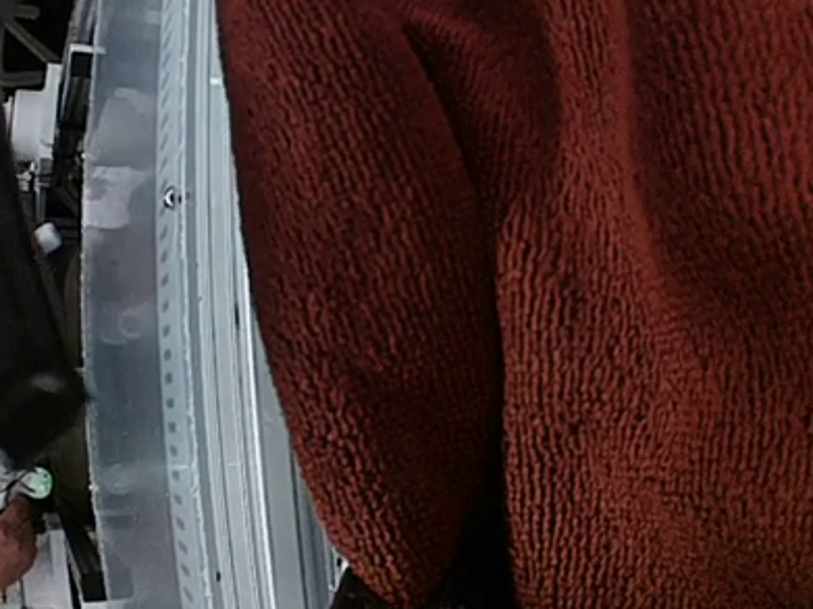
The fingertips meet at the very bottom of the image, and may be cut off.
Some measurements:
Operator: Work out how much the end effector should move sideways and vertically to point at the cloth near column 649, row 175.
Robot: right by 1.0 inches / up by 2.4 inches
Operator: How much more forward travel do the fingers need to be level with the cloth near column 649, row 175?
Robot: 0.3 inches
